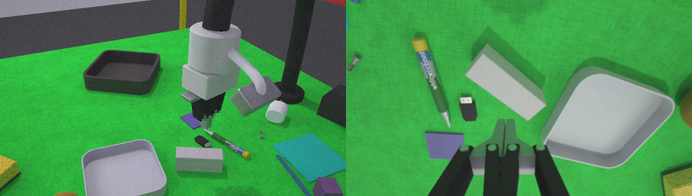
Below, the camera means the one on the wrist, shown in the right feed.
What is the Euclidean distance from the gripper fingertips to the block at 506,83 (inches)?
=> About 3 in from the block at 506,83.
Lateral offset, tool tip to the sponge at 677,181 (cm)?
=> 28 cm right, approximately.
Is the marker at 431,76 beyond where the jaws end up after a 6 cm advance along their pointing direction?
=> yes
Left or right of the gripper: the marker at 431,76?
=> left
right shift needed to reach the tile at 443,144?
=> no
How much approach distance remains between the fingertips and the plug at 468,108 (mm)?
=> 97 mm forward.
